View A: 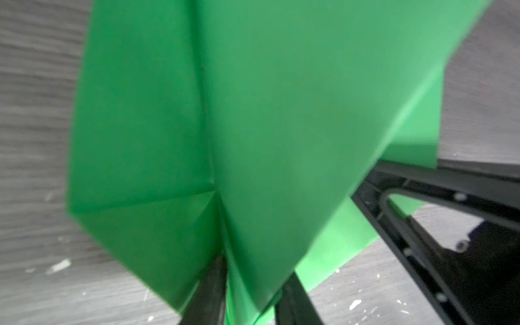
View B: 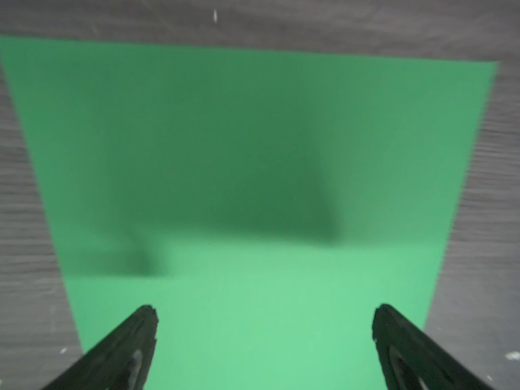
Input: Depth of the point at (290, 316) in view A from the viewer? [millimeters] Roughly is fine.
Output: 68
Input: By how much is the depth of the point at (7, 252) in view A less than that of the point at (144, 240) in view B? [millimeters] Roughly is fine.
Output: 39
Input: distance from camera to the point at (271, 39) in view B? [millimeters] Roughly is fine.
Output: 89
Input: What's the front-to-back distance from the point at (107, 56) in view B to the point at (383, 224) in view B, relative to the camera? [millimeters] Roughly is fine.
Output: 34
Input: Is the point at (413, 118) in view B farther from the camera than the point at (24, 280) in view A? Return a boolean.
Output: True
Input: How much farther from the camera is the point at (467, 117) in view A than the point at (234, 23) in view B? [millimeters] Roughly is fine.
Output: 68
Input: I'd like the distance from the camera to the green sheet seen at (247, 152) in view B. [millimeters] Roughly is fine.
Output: 101
